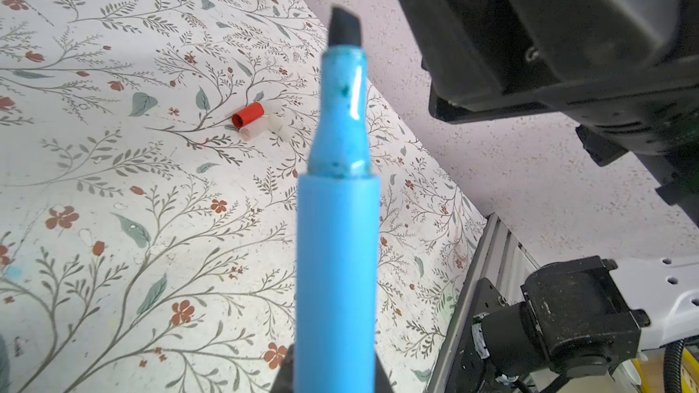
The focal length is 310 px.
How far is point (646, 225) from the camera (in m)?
0.511
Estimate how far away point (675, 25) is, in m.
0.065
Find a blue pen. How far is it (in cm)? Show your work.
Location: (339, 190)
Endpoints: (296, 235), (377, 236)
Size in the image = √((377 − 296)² + (236 − 235)²) = 81 px
True size ≈ 1.4 cm
Depth = focal length × true size ÷ size in the image = 310 × 1.4 ÷ 81 = 5.4 cm
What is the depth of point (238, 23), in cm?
46.3
